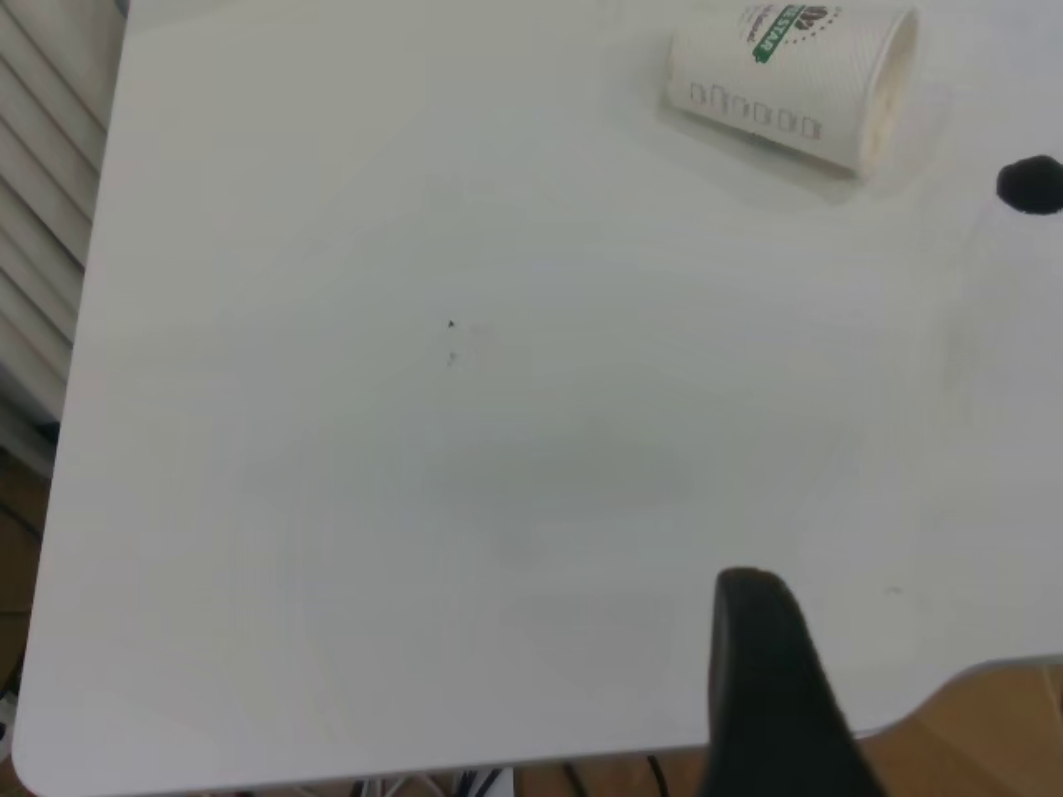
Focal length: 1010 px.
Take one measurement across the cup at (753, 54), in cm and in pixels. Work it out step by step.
Real size ≈ 13.6 cm
Opposite edges: (675, 33), (899, 95)
Size in pixels = sqrt((899 - 675)^2 + (95 - 33)^2) = 232 px
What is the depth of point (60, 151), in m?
0.820
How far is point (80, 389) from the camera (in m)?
0.560
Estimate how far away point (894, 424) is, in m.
0.505
